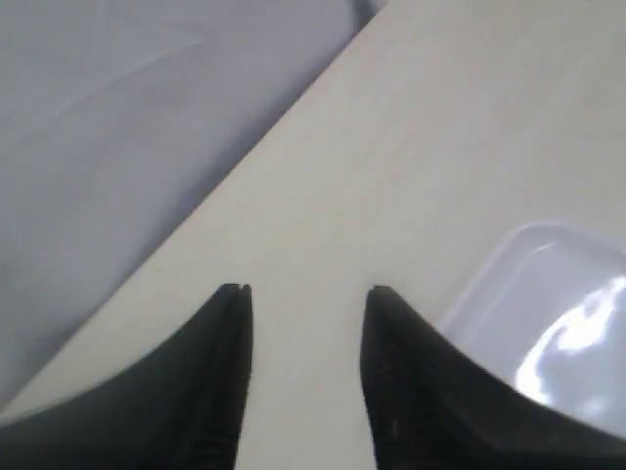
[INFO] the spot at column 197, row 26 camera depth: 46.8 cm.
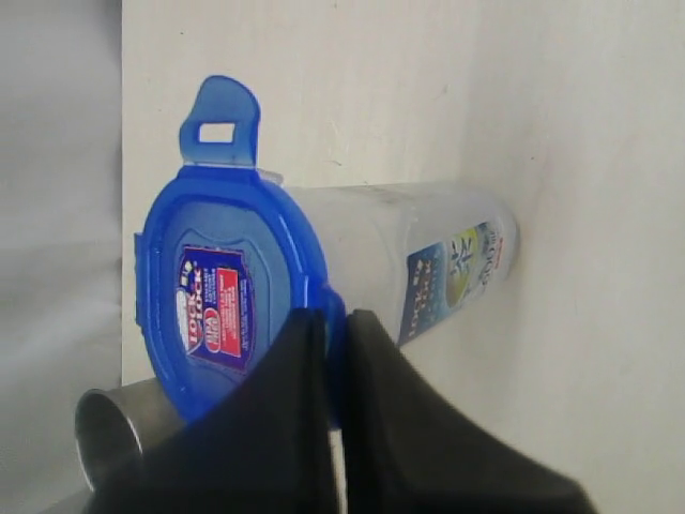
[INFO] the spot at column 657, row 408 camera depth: 24.3 cm.
